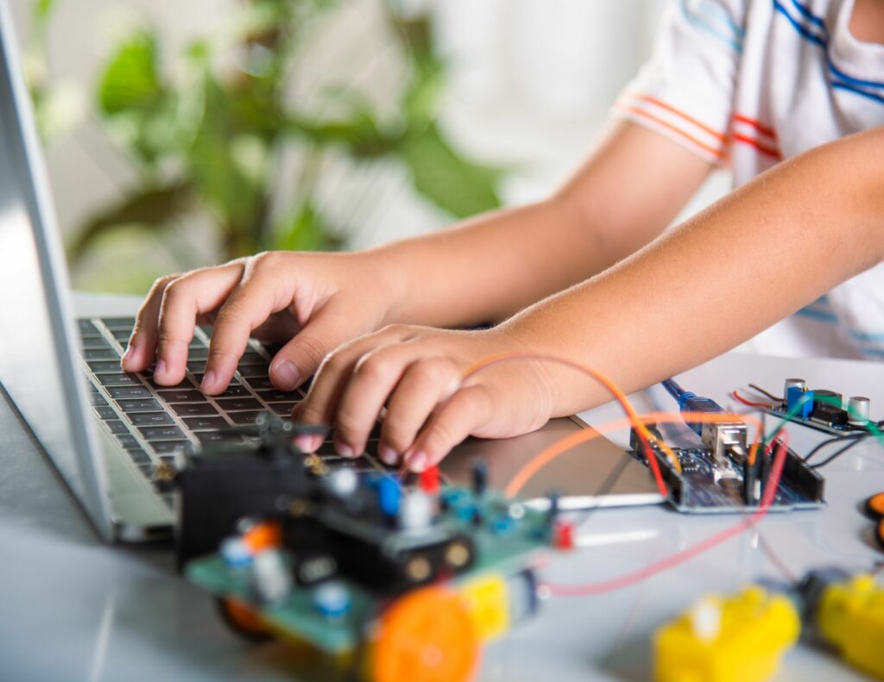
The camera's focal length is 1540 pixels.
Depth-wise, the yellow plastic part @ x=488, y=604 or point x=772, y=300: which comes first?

The yellow plastic part @ x=488, y=604 sits closer.

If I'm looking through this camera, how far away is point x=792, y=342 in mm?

Depth: 898 millimeters.

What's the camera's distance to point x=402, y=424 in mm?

Roughly 548 millimeters from the viewpoint.

